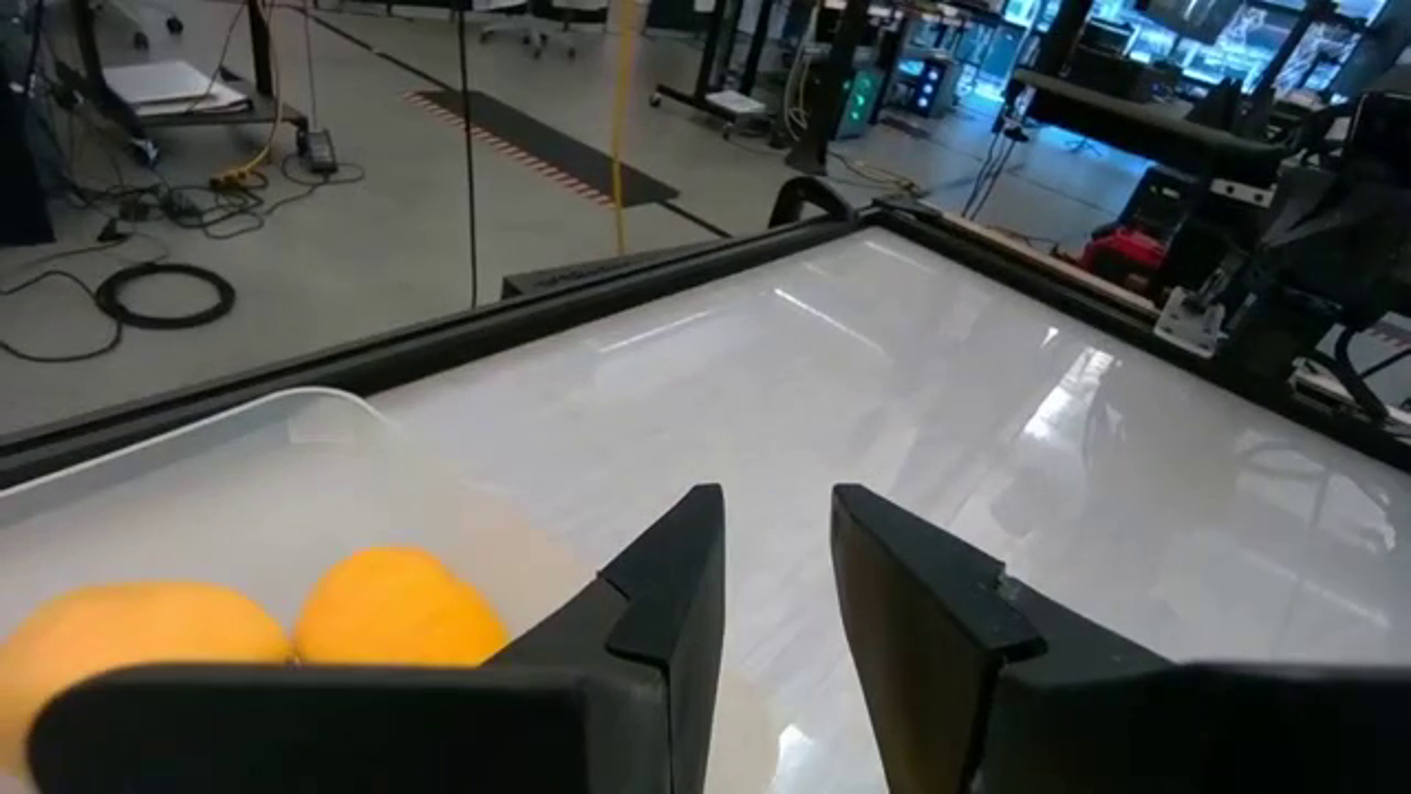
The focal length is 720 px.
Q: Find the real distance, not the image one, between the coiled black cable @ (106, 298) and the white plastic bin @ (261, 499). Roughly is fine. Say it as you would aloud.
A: one hundred eighty-eight centimetres
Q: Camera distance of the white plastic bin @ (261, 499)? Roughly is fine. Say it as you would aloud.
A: twenty-seven centimetres
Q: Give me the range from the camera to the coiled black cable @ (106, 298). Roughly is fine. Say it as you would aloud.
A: one hundred sixty-five centimetres
